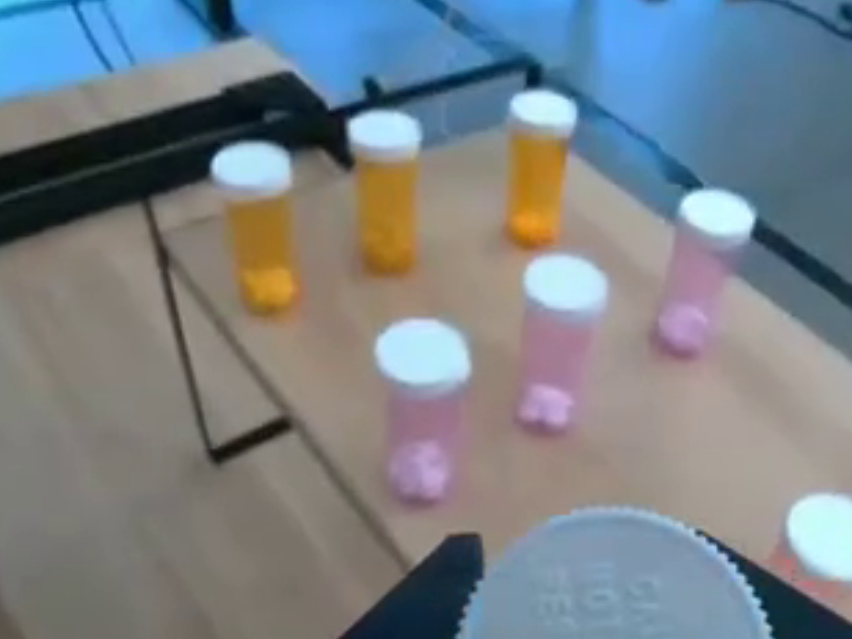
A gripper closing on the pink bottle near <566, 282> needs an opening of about 0.9 inches.
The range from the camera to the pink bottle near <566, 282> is 11.0 inches.
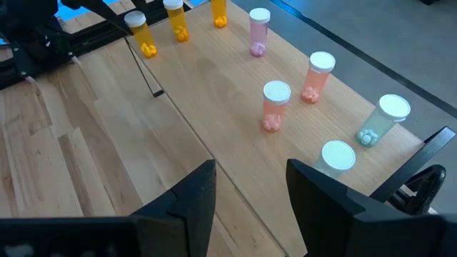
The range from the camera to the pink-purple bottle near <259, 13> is 11.4 inches.
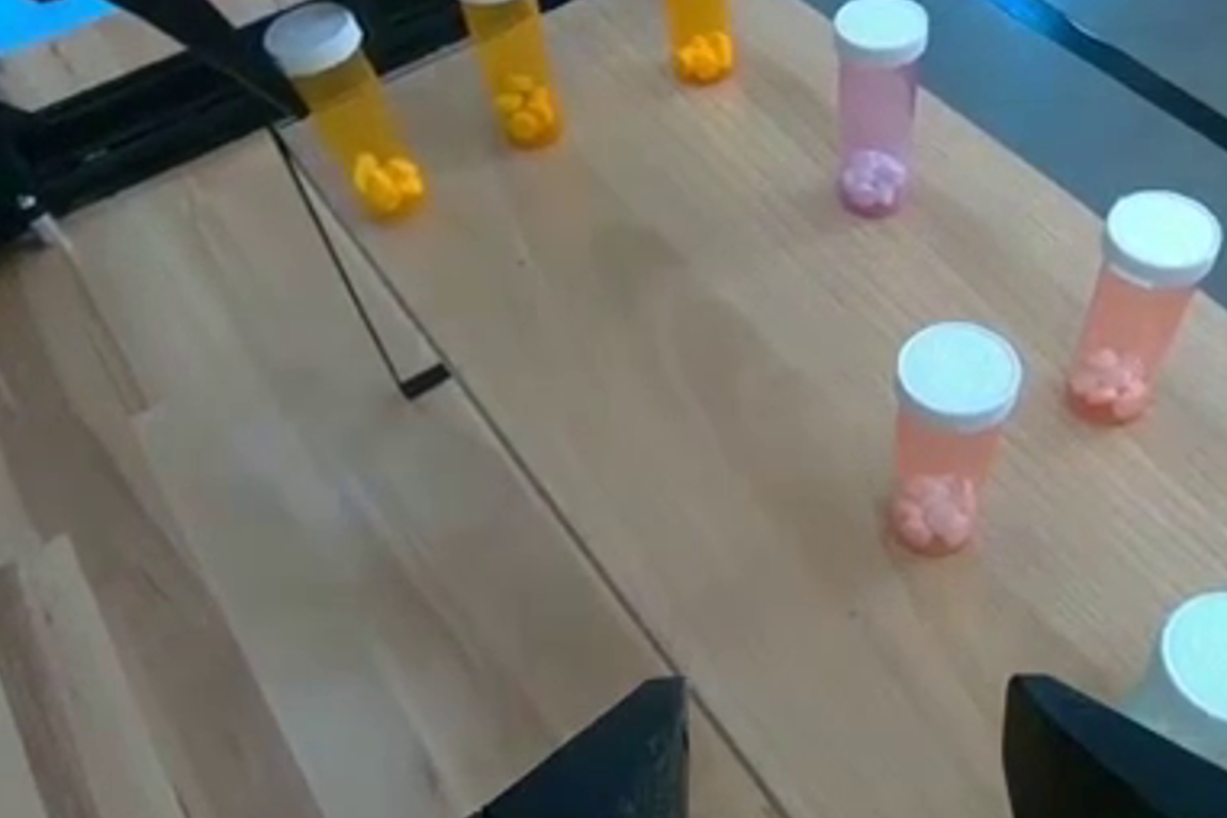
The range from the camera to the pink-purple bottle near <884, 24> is 11.4 inches.
